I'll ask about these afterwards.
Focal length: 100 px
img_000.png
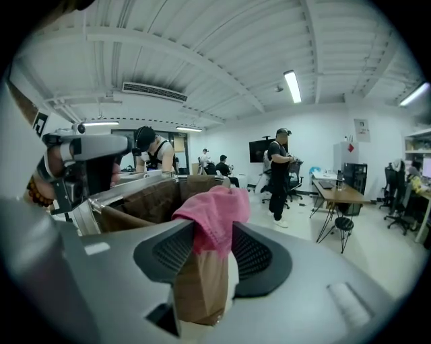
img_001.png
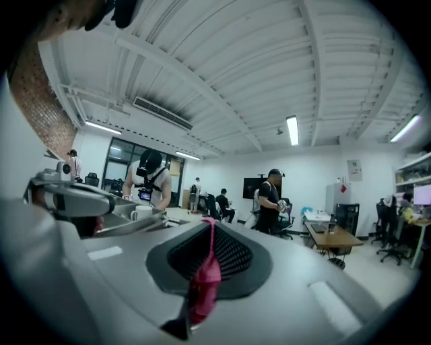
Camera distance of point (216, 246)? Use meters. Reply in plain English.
Depth: 0.10 metres.
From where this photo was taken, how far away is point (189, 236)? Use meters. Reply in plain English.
About 0.08 metres from the camera.
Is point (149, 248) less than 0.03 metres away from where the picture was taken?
No.
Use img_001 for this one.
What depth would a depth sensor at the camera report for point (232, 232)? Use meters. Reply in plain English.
Point (232, 232) sits about 0.08 metres away.
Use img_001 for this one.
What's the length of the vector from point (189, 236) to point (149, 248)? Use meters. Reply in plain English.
Somewhere around 0.03 metres.
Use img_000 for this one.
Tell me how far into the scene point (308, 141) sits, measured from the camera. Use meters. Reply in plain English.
Somewhere near 2.18 metres.
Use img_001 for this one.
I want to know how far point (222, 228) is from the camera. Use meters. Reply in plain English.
Point (222, 228) sits about 0.09 metres away.
